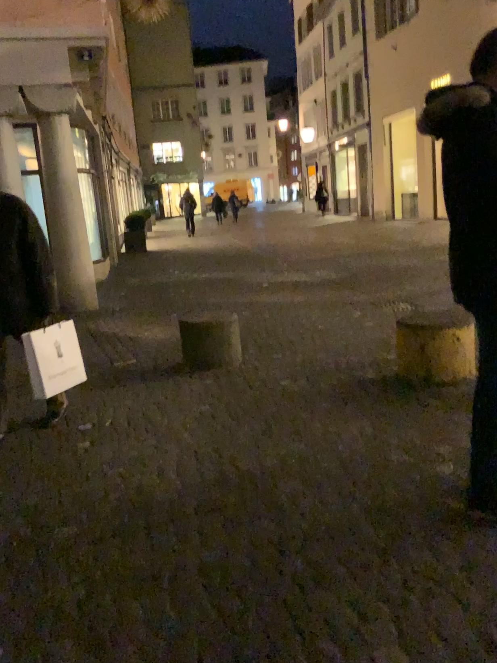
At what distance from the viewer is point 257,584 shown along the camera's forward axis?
213 cm

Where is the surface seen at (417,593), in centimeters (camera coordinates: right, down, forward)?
(52, 81, 201)

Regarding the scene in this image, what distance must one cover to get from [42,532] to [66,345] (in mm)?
1609

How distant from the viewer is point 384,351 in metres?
4.85

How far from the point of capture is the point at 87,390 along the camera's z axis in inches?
186

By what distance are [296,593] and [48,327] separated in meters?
2.49

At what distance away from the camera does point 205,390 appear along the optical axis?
4371mm

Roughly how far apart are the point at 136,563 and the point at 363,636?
88cm

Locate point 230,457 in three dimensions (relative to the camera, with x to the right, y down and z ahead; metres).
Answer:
(-0.09, 0.63, 3.21)

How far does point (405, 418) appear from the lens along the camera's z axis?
11.6ft

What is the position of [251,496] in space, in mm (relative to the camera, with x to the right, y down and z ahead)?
(10, 707, 2762)

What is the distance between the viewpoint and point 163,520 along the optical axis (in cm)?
263

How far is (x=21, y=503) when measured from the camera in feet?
9.64

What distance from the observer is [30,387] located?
3.97 m

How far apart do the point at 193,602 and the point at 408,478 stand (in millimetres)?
1160

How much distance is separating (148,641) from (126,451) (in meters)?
1.59

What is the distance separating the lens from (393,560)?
220cm
